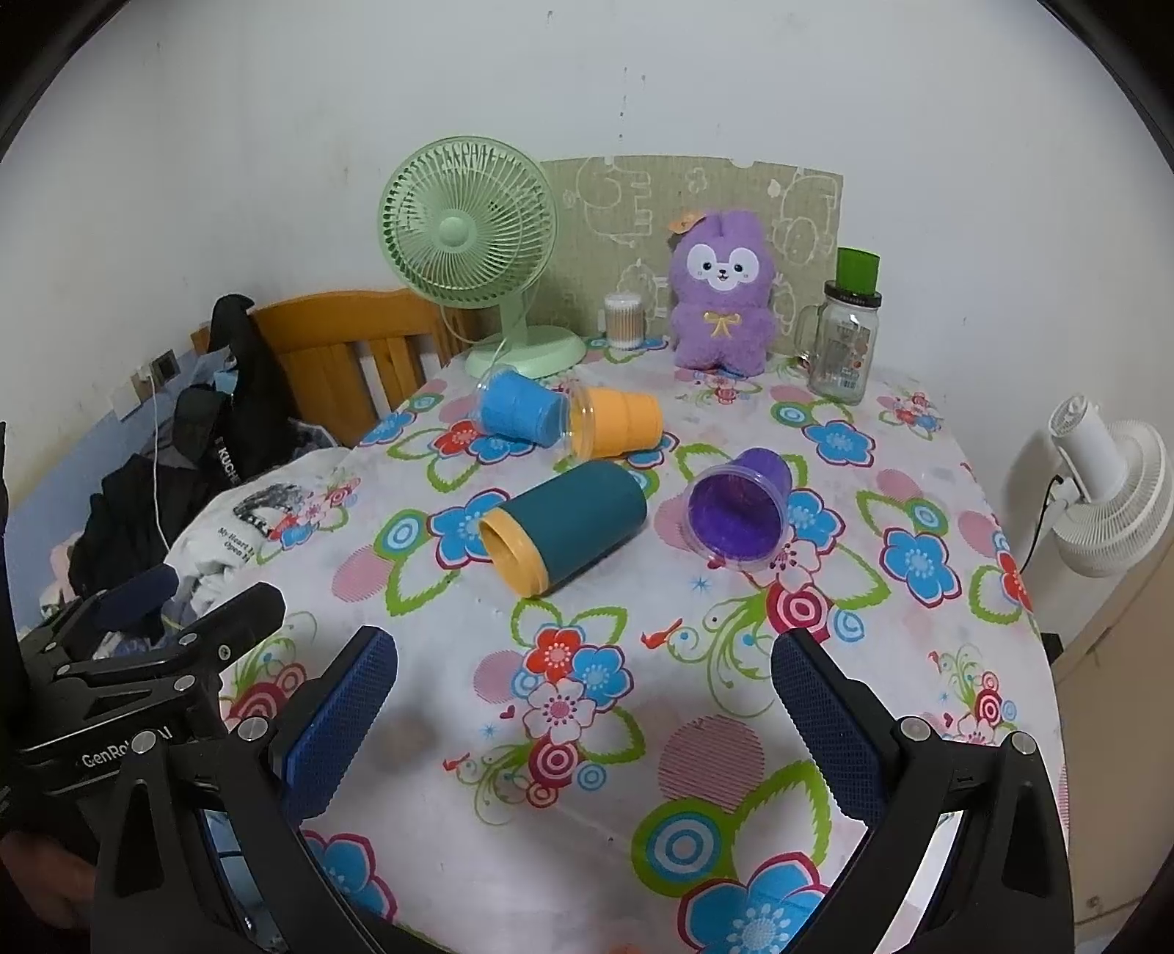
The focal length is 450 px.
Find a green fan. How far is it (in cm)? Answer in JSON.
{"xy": [467, 213], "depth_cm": 39.9}
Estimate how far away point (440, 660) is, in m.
0.272
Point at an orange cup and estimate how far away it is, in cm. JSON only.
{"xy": [609, 422], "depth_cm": 37.9}
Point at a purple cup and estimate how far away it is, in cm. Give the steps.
Pixel: (735, 511)
Edges: (729, 565), (744, 452)
Size in pixels = √((744 − 729)² + (565 − 452)²) = 114 px
Physical size ≈ 8.4 cm
Depth = focal length × physical size / size in pixels = 450 × 8.4 / 114 = 33.2 cm
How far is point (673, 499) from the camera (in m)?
0.373
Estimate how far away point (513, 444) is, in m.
0.458
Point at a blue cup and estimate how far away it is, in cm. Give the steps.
Pixel: (515, 405)
Edges: (478, 396), (566, 415)
Size in pixels = √((566 − 478)² + (415 − 396)²) = 90 px
Physical size ≈ 8.9 cm
Depth = focal length × physical size / size in pixels = 450 × 8.9 / 90 = 44.5 cm
